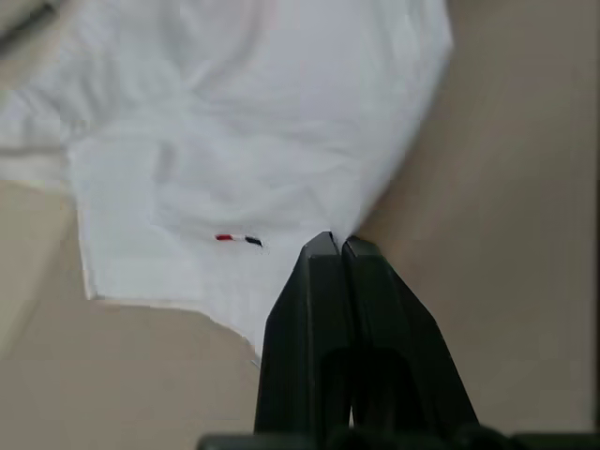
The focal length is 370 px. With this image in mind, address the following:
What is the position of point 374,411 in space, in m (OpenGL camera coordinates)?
(0.013, -0.032, -0.063)

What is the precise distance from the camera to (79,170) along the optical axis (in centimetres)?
27.9

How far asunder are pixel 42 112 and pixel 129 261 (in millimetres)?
159

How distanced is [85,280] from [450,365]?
31.0cm

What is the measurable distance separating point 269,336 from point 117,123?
27.1 cm

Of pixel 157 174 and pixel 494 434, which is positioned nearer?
pixel 494 434

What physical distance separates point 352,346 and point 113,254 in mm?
245

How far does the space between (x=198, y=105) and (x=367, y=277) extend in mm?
230

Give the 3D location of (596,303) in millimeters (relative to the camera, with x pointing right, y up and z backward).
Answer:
(156, -41, -191)

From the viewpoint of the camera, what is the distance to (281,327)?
0.216 ft

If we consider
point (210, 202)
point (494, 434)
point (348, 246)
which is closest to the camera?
point (494, 434)

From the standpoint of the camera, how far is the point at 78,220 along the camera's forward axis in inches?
11.12

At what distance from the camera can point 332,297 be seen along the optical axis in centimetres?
6.6

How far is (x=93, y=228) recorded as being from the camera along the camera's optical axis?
27.0cm

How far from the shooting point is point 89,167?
0.276m

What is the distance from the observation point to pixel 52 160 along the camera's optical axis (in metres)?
0.290

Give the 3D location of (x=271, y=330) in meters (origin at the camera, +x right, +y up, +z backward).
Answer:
(-0.005, -0.019, -0.067)

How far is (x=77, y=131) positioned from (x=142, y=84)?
0.064 metres

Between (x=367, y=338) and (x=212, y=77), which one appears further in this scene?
(x=212, y=77)

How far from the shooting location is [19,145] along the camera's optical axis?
302 mm

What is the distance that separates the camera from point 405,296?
2.70 inches

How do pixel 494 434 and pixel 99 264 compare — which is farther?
pixel 99 264

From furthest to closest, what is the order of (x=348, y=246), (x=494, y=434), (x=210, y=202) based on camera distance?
(x=210, y=202) > (x=348, y=246) > (x=494, y=434)
